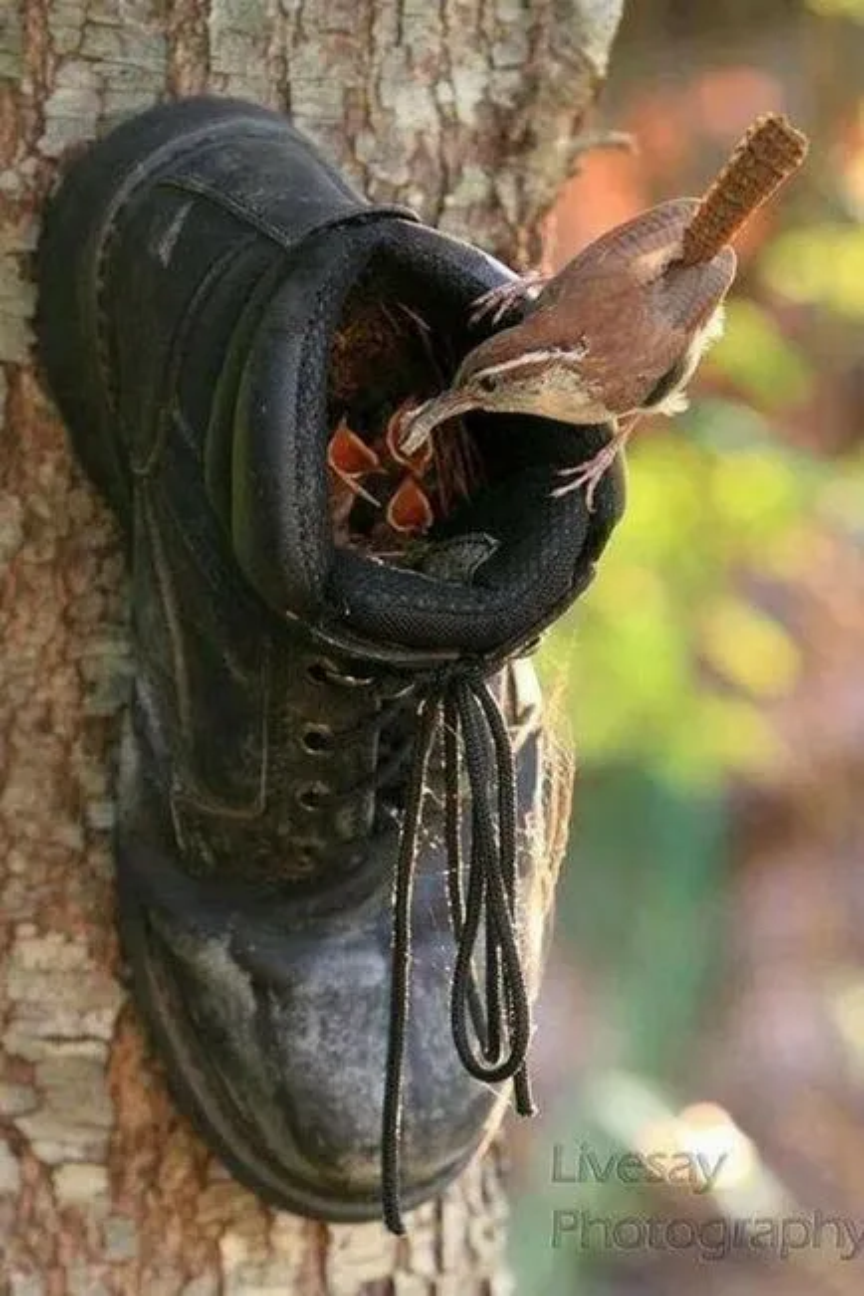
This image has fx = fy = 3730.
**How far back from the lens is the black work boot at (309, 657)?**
About 92.7 centimeters

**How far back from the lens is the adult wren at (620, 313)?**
About 93.3 centimeters

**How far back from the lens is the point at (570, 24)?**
About 106.3 centimeters

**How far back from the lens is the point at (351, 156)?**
About 102.7 centimeters

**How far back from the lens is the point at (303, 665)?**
About 93.0 centimeters

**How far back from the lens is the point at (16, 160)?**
About 99.2 centimeters

